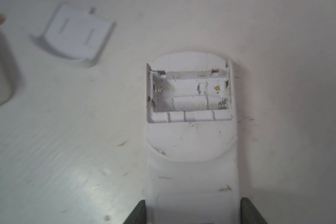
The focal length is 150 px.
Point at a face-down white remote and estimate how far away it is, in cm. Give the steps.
Pixel: (192, 146)
Edge pixels: (146, 151), (237, 151)
Apparent size = 237 - 146 = 91 px
Physical size ≈ 5.5 cm
Distance = focal length × physical size / apparent size = 150 × 5.5 / 91 = 9.1 cm
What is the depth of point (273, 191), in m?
0.099
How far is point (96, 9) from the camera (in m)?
0.122
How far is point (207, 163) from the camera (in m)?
0.090
